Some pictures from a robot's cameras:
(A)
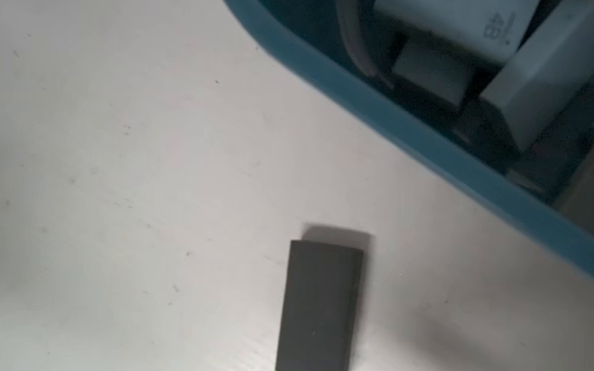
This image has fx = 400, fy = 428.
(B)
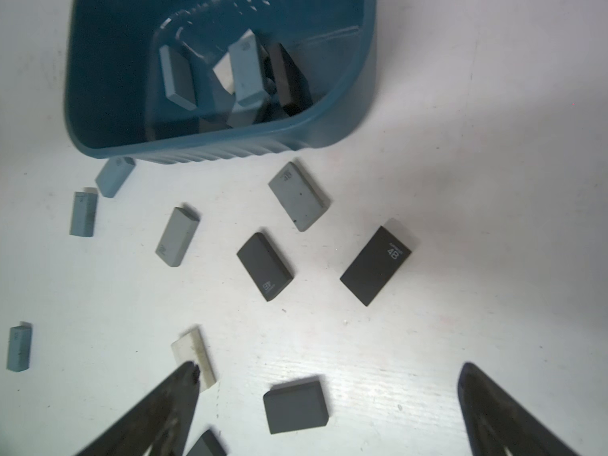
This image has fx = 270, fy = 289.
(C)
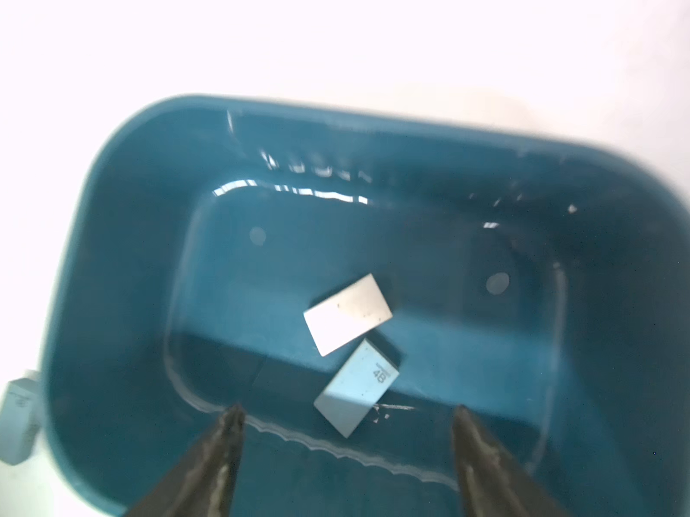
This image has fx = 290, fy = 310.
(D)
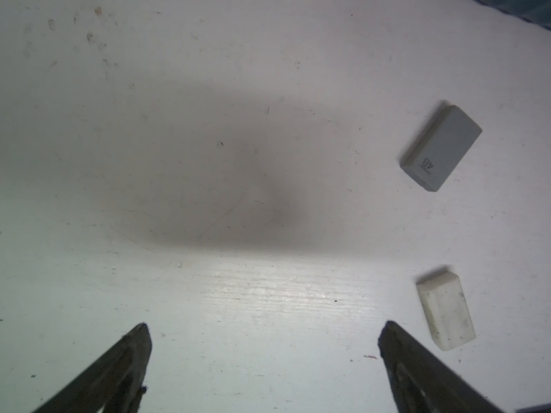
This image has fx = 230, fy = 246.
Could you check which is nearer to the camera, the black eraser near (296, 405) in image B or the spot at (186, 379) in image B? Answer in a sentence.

When the black eraser near (296, 405) in image B and the spot at (186, 379) in image B are compared by distance to the camera, the closer is the spot at (186, 379) in image B.

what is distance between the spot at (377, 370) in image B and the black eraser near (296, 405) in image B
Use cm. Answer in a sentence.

distance from the spot at (377, 370) in image B to the black eraser near (296, 405) in image B is roughly 6.3cm

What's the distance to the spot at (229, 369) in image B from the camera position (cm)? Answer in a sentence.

The camera sees the spot at (229, 369) in image B at a depth of 22.7cm.

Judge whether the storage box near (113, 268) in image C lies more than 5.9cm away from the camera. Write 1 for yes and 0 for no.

1

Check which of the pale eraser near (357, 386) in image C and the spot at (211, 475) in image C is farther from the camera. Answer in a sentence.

Between the spot at (211, 475) in image C and the pale eraser near (357, 386) in image C, the one that lies farther from the camera is the pale eraser near (357, 386) in image C.

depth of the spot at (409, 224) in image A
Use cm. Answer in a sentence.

Measured from the camera, the spot at (409, 224) in image A is 13.9cm away.

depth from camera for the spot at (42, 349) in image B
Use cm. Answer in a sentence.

The camera is separated from the spot at (42, 349) in image B by 33.6cm.

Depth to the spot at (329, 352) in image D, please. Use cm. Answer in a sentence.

The camera depth at the spot at (329, 352) in image D is 16.5cm.

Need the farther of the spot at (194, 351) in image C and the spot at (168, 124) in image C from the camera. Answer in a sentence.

Depth comparison of the spot at (194, 351) in image C and the spot at (168, 124) in image C: the farther is the spot at (194, 351) in image C.

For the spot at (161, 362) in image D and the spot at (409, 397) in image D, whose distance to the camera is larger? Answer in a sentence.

Between the spot at (161, 362) in image D and the spot at (409, 397) in image D, the greater distance from the camera belongs to the spot at (161, 362) in image D.

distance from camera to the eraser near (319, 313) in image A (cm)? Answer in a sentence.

Relative to the camera, the eraser near (319, 313) in image A sits at a depth of 13.9cm.

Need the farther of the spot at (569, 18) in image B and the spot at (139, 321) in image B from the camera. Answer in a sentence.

Depth comparison of the spot at (569, 18) in image B and the spot at (139, 321) in image B: the farther is the spot at (139, 321) in image B.

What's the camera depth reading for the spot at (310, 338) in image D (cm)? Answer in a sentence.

The picture puts the spot at (310, 338) in image D at a depth of 16.2cm.

